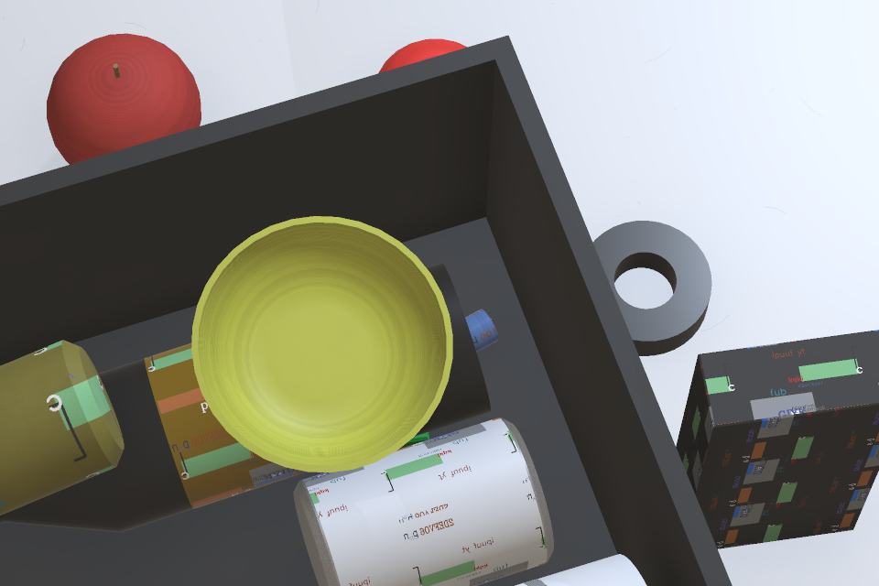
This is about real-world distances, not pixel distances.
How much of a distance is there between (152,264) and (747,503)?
0.313 meters

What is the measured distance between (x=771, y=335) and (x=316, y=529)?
0.275 metres

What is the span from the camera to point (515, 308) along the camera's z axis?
1.435 m

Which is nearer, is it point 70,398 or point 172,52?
point 70,398

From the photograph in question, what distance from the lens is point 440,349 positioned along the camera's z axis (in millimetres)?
1286

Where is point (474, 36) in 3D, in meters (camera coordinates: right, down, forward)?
(0.019, -0.138, 1.505)

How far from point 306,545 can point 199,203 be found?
177 mm

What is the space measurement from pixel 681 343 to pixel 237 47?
29.0 cm

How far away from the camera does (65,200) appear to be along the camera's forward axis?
50.64 inches

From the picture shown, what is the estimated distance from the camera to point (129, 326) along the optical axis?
4.685 ft

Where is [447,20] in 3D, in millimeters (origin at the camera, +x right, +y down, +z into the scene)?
(4, -147, 1509)

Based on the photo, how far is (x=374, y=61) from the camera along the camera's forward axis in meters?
1.497

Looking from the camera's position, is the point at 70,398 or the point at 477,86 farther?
the point at 477,86

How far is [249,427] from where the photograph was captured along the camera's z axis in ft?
4.193

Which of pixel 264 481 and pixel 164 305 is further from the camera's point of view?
pixel 164 305

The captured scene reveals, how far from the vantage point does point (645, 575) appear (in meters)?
1.325

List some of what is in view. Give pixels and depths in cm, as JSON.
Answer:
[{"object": "box", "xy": [783, 437], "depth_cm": 125.3}]

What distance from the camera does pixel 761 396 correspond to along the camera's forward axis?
1235mm
